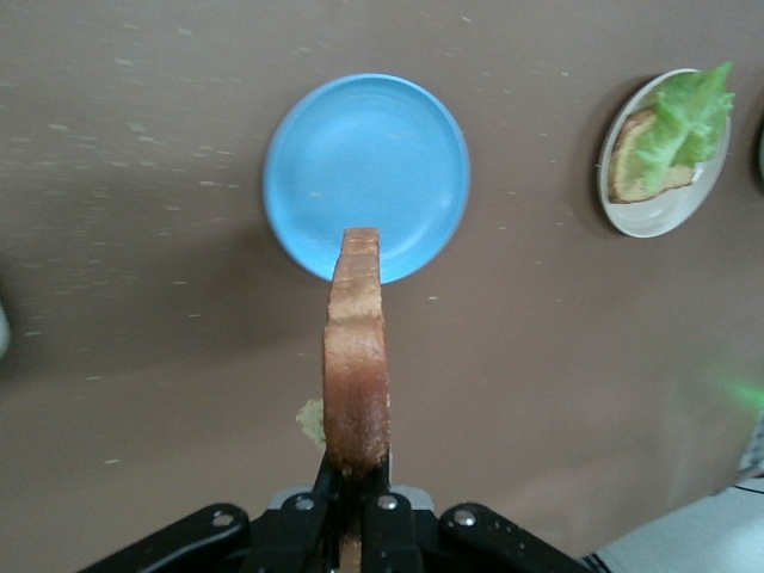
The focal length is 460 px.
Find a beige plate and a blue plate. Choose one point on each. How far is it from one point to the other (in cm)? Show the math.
Beige plate: pixel (653, 217), depth ≈ 60.4 cm
Blue plate: pixel (364, 178), depth ≈ 45.0 cm
Difference across the image ≈ 37.3 cm
Depth difference = 60.4 - 45.0 = 15.4 cm
Total distance = √(difference across the image² + depth difference²) = √(37.3² + 15.4²) = 40.4 cm
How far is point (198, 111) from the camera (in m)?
0.383
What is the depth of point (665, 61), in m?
0.533
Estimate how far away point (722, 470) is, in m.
0.988
